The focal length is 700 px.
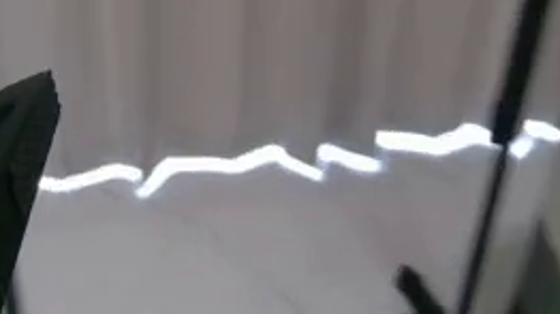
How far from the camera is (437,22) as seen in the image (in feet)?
5.684

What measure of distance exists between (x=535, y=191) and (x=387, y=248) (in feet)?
1.576

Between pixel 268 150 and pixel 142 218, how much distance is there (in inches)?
16.08

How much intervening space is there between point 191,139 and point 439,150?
0.671 metres

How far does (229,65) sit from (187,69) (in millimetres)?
102

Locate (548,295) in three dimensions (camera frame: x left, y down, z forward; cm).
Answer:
(-40.1, 20.7, 105.6)

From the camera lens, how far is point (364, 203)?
1.653 meters

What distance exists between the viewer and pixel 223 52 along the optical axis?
1606mm

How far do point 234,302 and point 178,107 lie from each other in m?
0.523

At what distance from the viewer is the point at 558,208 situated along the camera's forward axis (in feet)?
3.341

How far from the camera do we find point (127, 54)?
153.5 centimetres

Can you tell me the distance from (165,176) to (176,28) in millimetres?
357

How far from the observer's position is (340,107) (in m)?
1.788

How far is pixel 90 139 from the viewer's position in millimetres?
1625

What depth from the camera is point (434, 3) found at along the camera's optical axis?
169.9cm

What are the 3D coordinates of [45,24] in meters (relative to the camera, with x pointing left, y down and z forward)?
(0.495, -0.281, 1.449)

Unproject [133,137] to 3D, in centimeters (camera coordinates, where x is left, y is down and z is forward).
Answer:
(34.6, -4.6, 164.9)

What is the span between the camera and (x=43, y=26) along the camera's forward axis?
57.09 inches
